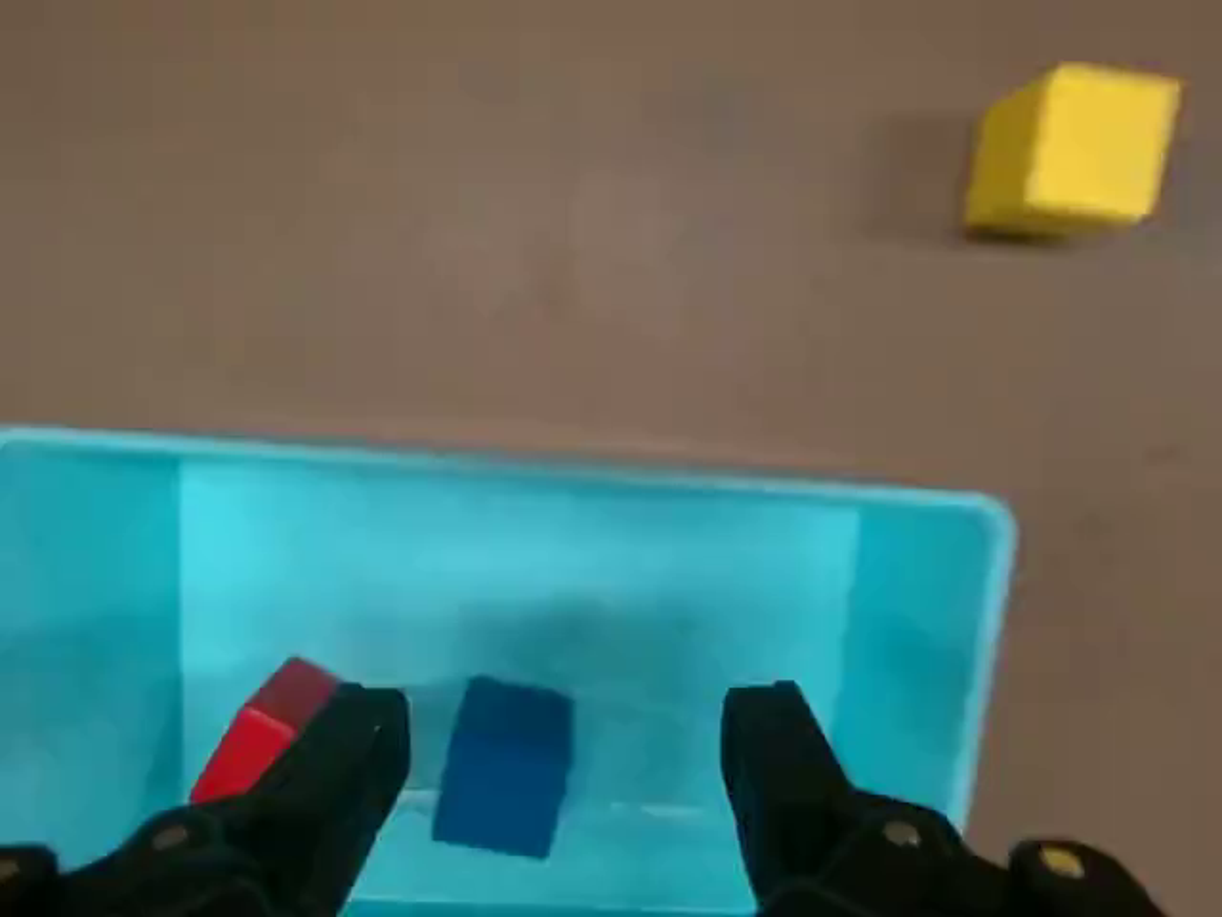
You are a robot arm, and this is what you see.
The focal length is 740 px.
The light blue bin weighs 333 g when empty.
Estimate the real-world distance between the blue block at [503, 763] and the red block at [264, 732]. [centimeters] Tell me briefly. Approximately 9.1 cm.
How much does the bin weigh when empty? 333 g
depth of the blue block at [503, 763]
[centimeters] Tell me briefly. 28.5 cm or so.
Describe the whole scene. A light blue plastic bin sits on a brown surface with a red block and a dark blue block inside it. A yellow block lies on the surface outside the bin. Two black gripper fingers reach in from the bottom of the view, over the bin.
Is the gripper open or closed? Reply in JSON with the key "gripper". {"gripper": "open"}
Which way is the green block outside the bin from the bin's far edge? The block outside the bin is yellow, not green, and it lies beyond the bin's far edge, toward the upper right.
